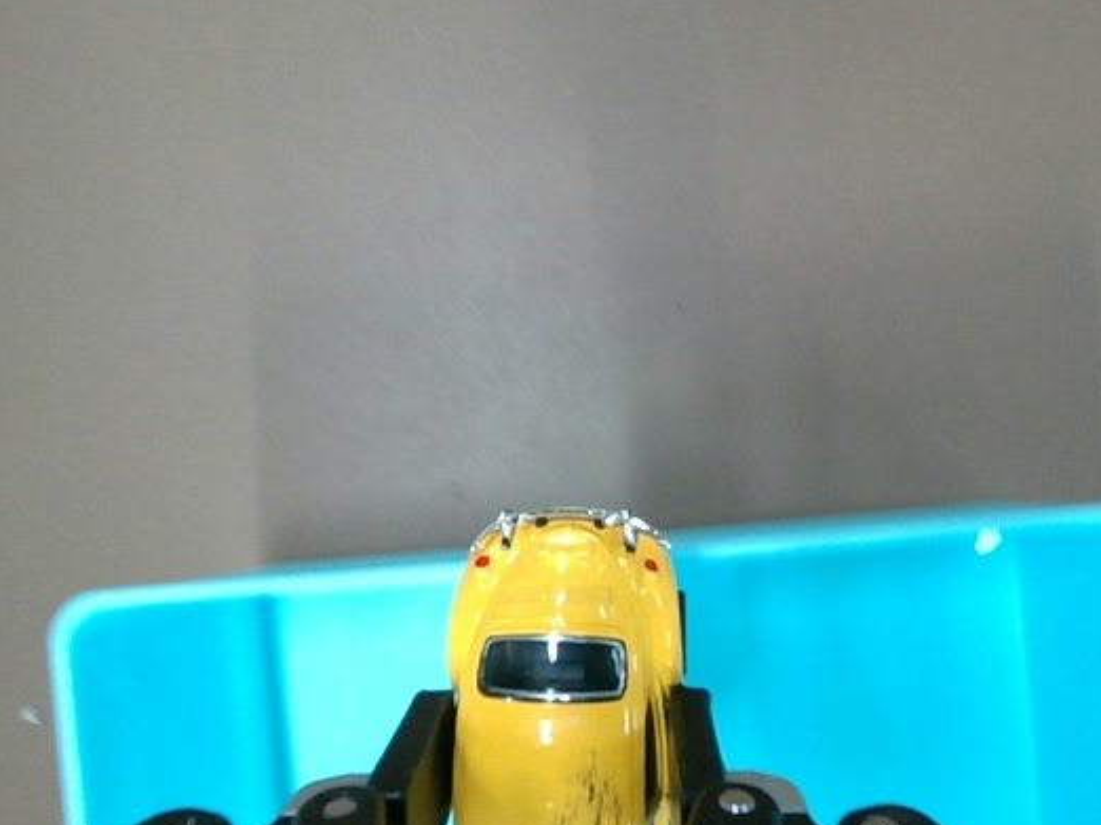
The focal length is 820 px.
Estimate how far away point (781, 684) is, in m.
0.313
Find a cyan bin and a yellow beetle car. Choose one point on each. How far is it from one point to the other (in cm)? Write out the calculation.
Cyan bin: pixel (1013, 674), depth ≈ 31.2 cm
Yellow beetle car: pixel (568, 617), depth ≈ 14.2 cm
Difference across the image ≈ 17.4 cm
Depth difference = 31.2 - 14.2 = 17.0 cm
Total distance = √(difference across the image² + depth difference²) = √(17.4² + 17.0²) = 24.3 cm
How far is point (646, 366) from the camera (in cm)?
31.5
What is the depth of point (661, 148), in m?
0.315
